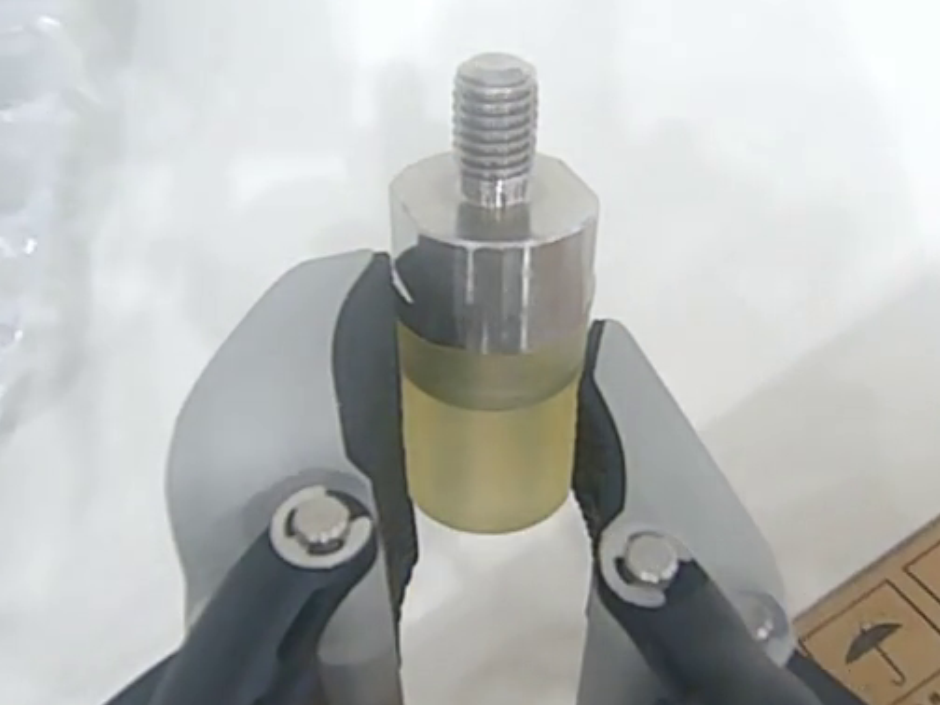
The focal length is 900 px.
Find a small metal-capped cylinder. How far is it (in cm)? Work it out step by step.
Location: (497, 230)
Endpoints: (398, 293), (592, 293)
Apparent size = 592 − 398 = 194 px
Actual size ≈ 2.4 cm
Distance = focal length × actual size / apparent size = 900 × 2.4 / 194 = 11.1 cm
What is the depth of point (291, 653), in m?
0.077
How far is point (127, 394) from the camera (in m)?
0.178
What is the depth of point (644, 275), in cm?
20.3
